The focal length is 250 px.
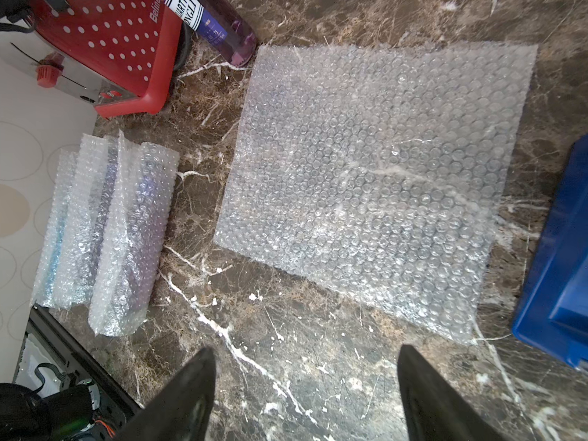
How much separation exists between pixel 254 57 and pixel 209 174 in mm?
168

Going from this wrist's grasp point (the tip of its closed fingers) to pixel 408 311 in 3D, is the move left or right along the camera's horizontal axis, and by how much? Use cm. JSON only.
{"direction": "right", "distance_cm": 10.2}

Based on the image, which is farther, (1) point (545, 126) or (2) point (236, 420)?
(2) point (236, 420)

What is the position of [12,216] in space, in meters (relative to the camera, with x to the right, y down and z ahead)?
(-0.573, -0.008, 0.530)

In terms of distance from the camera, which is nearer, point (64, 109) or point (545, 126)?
point (545, 126)

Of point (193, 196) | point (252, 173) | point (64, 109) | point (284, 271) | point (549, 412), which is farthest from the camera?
point (64, 109)

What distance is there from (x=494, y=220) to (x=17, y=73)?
79.6cm

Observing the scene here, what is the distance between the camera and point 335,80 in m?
0.287

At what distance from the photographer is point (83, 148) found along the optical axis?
0.406 metres

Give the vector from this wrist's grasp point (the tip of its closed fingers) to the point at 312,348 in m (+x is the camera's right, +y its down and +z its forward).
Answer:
(0.015, 0.079, 0.173)

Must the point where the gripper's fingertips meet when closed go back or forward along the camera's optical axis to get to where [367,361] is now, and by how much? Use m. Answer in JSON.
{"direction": "forward", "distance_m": 0.144}

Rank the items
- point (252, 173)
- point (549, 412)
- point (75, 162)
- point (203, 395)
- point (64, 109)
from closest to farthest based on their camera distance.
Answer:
point (203, 395) → point (549, 412) → point (252, 173) → point (75, 162) → point (64, 109)

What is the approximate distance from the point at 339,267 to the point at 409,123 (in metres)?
0.155

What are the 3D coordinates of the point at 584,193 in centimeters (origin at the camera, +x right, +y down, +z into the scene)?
(18.6, -1.6, 14.9)

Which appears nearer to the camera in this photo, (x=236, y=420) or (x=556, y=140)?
(x=556, y=140)

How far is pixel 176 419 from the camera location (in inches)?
2.79

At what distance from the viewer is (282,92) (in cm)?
32.2

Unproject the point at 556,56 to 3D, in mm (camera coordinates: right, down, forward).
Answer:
(218, -127, 194)

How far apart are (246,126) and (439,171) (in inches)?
9.64

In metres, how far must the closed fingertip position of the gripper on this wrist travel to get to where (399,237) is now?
0.177

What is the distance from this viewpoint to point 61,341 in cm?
50.6

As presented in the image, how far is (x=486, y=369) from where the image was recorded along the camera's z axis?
19.6cm

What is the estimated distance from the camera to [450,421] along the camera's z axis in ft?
0.198

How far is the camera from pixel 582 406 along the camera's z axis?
6.62 inches

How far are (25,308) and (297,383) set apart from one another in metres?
0.674

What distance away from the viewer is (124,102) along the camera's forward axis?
421 mm

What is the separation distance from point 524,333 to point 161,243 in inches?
17.09
